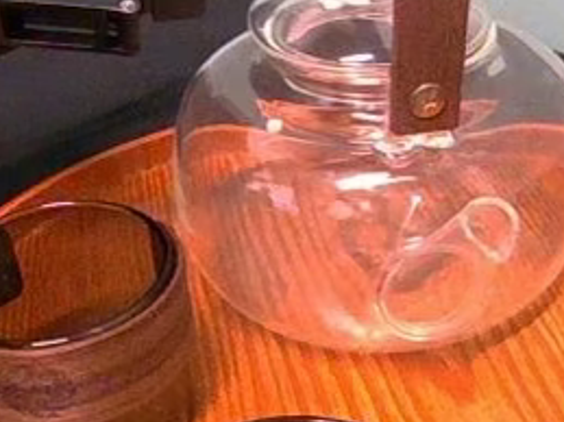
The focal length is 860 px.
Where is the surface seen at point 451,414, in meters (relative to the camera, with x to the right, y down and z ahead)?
(0.052, 0.062, 0.258)

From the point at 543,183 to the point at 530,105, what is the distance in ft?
0.080

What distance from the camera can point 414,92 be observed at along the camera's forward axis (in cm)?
22.5

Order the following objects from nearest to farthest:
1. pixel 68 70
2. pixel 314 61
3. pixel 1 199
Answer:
pixel 314 61
pixel 1 199
pixel 68 70

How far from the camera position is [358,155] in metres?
0.245

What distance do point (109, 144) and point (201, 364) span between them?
0.173 m

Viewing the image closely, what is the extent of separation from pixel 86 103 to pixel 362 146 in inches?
10.04

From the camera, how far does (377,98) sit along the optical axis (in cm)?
24.8

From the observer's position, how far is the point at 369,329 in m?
0.258

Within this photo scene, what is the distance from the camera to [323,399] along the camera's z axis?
268 mm

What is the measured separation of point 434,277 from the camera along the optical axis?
24.5cm

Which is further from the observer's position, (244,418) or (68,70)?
(68,70)

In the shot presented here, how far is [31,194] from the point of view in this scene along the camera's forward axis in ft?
1.156

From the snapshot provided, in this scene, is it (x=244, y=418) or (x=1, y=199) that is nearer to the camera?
(x=244, y=418)

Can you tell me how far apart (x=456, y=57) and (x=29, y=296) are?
0.150m

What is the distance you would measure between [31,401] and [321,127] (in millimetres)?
111

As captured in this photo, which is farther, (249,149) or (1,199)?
(1,199)

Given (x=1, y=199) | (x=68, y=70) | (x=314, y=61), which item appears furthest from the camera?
(x=68, y=70)

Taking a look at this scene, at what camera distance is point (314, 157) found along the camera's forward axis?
9.85 inches

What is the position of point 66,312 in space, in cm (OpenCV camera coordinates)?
(-7.2, 3.4, 28.2)

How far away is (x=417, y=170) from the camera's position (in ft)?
0.790

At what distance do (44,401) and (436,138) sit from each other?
0.127 m

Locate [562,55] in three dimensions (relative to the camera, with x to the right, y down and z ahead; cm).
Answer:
(15.2, -8.4, 47.5)
